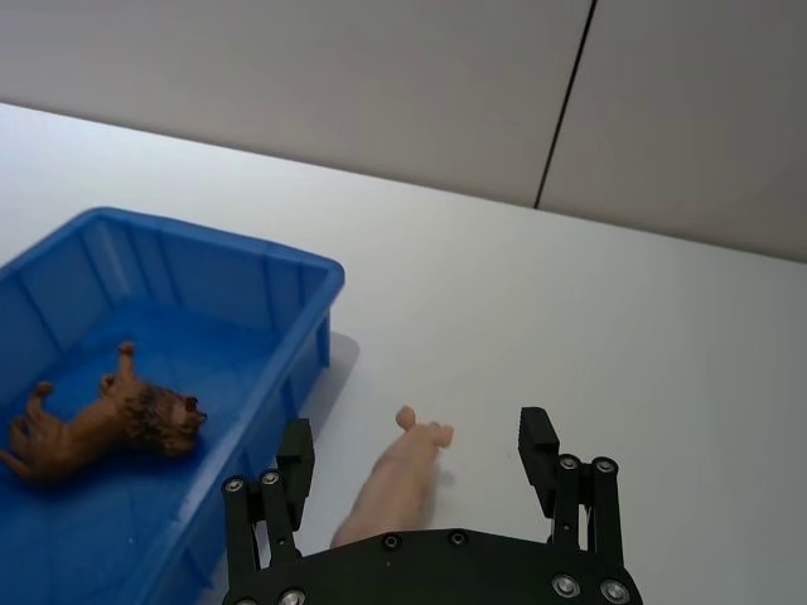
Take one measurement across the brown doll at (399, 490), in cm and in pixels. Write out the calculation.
Actual size ≈ 2.7 cm
Edges: (370, 475), (422, 502)
Size in pixels = √((422 − 370)² + (502 − 475)²) = 59 px
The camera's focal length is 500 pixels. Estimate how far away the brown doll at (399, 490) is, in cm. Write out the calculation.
Depth = focal length × actual size / size in pixels = 500 × 2.7 / 59 = 22.9 cm
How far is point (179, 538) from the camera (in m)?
0.18
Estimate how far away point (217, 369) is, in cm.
32.0
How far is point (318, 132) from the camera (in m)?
0.52
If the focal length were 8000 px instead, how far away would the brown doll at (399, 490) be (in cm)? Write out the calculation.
Depth = focal length × actual size / size in pixels = 8000 × 2.7 / 59 = 366.1 cm
